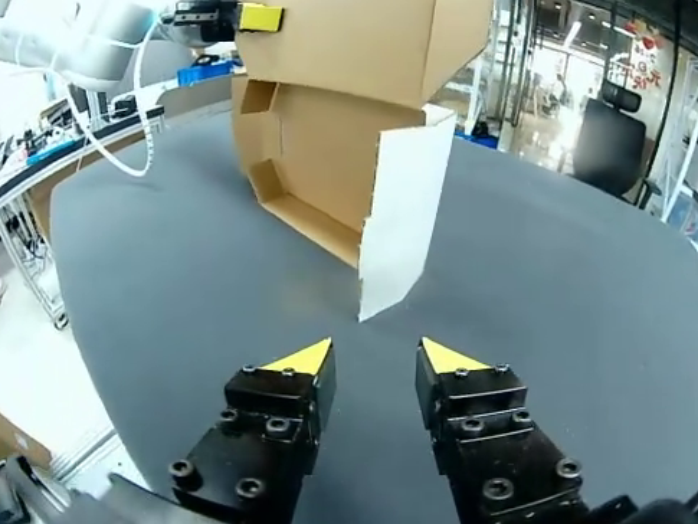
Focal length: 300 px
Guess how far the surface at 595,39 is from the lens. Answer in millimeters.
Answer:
Somewhere near 1882 millimeters.
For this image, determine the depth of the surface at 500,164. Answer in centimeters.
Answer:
About 47.0 centimeters.
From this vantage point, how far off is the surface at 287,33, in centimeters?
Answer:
The camera is 18.2 centimeters from the surface at 287,33.
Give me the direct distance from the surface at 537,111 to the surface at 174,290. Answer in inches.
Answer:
roughly 167.0 inches
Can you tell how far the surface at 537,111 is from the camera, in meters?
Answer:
Roughly 3.000 meters.
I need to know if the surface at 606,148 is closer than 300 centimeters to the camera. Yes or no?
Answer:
Yes.
